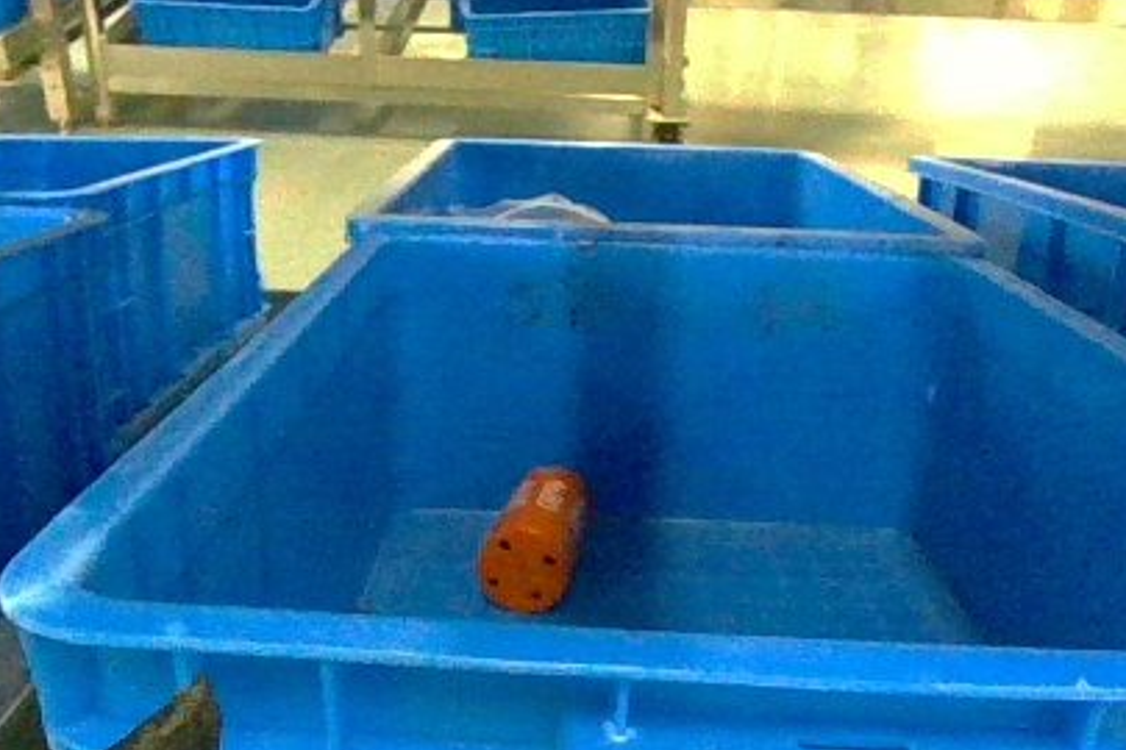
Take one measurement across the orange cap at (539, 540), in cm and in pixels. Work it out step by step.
True span ≈ 4.3 cm
Edges: (493, 525), (580, 554)
Apparent span = √((580 − 493)² + (554 − 525)²) = 92 px
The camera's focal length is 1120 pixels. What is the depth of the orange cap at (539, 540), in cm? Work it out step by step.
Depth = focal length × true span ÷ apparent span = 1120 × 4.3 ÷ 92 = 52.3 cm
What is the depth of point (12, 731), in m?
0.414
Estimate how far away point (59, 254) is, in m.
0.569
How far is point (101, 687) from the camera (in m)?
0.204
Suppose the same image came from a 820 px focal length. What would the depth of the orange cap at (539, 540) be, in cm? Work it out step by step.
Depth = focal length × true span ÷ apparent span = 820 × 4.3 ÷ 92 = 38.3 cm
